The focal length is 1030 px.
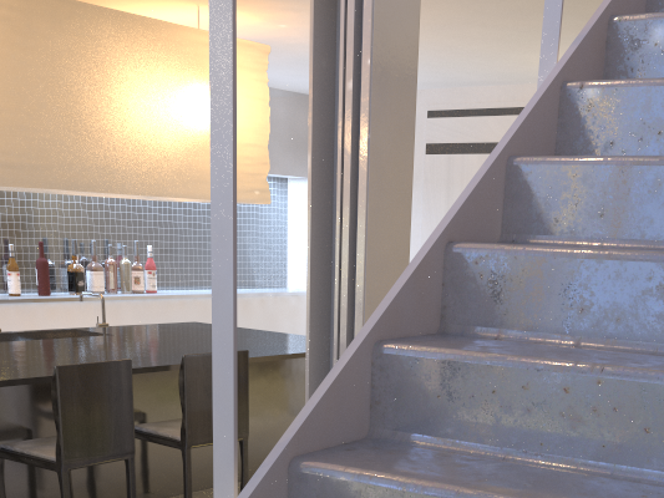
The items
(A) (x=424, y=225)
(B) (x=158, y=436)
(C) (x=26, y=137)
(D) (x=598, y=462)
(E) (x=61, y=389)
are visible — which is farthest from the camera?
(A) (x=424, y=225)

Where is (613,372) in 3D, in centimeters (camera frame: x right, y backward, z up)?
(22, -81, -9)

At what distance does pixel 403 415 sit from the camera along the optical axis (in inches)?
36.3

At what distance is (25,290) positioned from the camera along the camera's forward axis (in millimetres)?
3922

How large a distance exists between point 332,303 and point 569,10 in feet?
3.42

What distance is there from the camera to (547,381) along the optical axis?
84 cm

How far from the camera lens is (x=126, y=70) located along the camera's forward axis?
2.84m

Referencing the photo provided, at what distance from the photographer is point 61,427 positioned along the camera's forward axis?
81.7 inches

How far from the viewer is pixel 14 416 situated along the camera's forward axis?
2.35 meters

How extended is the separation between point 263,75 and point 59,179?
760 millimetres

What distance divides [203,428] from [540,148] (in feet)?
4.46

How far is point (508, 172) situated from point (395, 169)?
3.63 feet

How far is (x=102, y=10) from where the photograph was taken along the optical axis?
9.14ft

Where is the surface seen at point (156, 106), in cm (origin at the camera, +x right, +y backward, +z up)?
(-44, -290, 33)

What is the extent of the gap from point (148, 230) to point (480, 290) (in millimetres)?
3443

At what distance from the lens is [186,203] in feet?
14.8

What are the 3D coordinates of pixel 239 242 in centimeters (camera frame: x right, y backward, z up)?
(-40, -473, 1)

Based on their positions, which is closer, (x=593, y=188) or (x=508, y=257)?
(x=508, y=257)

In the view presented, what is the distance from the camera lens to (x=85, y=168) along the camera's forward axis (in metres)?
2.74

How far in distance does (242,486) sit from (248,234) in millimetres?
2383

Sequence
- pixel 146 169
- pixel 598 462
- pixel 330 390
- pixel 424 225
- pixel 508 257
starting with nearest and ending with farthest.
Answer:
pixel 598 462 → pixel 330 390 → pixel 508 257 → pixel 146 169 → pixel 424 225

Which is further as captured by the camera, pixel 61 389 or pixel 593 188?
pixel 61 389

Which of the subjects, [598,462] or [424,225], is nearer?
[598,462]
